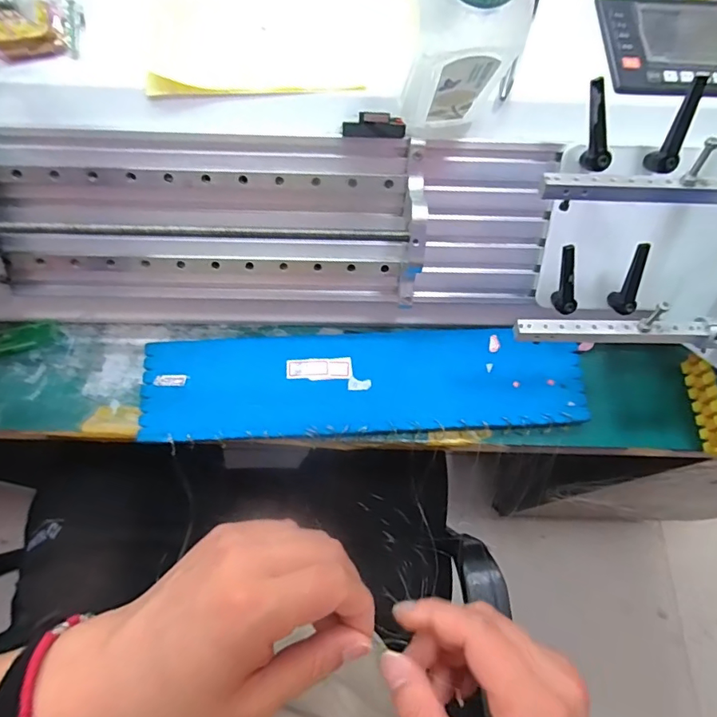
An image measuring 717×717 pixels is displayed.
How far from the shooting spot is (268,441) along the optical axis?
37.6 centimetres

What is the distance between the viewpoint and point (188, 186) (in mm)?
330

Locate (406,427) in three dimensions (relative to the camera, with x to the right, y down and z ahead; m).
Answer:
(0.036, 0.053, 0.377)

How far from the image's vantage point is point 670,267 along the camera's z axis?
1.238ft

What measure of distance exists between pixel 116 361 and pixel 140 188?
0.145 metres

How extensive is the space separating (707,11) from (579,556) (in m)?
0.946

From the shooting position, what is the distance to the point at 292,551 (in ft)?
0.826

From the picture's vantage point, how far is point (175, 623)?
0.226 meters

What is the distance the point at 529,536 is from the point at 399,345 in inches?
30.87

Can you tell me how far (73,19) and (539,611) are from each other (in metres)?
1.140

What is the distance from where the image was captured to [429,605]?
257 mm

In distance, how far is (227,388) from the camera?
0.381m

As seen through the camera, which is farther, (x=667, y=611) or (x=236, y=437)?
(x=667, y=611)

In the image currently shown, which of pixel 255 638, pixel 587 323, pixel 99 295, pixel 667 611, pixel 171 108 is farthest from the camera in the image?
pixel 667 611

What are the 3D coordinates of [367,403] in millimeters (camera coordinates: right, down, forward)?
(7, 35, 381)

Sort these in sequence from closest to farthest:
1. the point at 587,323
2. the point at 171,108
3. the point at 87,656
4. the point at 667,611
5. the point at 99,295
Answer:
the point at 87,656, the point at 587,323, the point at 171,108, the point at 99,295, the point at 667,611

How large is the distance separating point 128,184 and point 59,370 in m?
0.168

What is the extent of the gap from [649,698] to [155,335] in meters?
1.162

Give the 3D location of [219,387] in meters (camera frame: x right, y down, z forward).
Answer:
(-0.108, 0.023, 0.381)

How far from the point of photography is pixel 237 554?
0.795 feet

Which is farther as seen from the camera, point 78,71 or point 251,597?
point 78,71

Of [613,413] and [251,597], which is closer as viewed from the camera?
[251,597]

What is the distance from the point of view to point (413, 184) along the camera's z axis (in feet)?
1.091
